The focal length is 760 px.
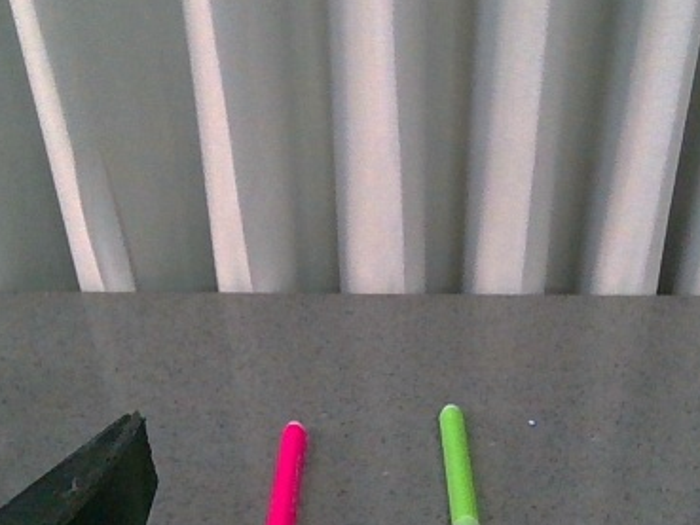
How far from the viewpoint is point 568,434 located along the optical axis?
49.5 cm

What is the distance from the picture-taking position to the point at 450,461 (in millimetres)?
464

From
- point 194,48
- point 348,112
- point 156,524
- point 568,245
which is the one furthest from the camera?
point 568,245

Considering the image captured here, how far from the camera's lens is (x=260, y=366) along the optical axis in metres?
0.58

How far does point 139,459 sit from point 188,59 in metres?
0.55

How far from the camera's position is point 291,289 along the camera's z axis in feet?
2.32

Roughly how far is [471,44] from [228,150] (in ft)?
0.69

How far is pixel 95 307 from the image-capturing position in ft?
2.16

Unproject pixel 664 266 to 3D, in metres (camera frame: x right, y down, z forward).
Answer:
(0.286, 0.003, 0.673)

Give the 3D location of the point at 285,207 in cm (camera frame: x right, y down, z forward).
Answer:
(-5.6, -4.8, 66.7)

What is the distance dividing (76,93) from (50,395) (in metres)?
0.23

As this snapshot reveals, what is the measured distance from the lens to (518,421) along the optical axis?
51.0cm

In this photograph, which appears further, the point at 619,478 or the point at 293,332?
the point at 293,332

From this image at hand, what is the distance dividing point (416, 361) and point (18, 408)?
289mm

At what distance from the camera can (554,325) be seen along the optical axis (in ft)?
2.02

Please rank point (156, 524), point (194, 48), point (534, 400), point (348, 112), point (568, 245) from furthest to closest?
point (568, 245)
point (348, 112)
point (194, 48)
point (534, 400)
point (156, 524)

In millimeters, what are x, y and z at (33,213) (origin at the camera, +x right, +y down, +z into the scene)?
(-288, -45, 701)

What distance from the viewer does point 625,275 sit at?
649 millimetres

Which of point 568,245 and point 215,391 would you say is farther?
point 568,245

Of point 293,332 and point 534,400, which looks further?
point 293,332

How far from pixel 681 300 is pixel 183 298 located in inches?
17.14

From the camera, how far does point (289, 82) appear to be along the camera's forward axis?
2.022 ft

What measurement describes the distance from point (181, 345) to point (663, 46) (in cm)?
42.8
